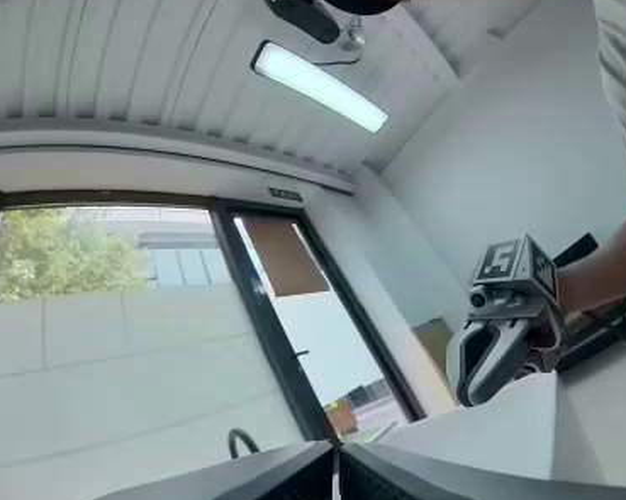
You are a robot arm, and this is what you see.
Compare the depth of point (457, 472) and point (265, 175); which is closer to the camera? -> point (457, 472)
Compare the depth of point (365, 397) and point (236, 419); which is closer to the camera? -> point (236, 419)
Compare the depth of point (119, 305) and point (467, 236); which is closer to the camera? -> point (119, 305)
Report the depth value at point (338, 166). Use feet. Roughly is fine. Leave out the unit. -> 9
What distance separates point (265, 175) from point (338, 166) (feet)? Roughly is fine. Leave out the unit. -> 3
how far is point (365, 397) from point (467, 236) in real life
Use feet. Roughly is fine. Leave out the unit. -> 6
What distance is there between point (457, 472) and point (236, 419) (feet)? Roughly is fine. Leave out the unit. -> 5
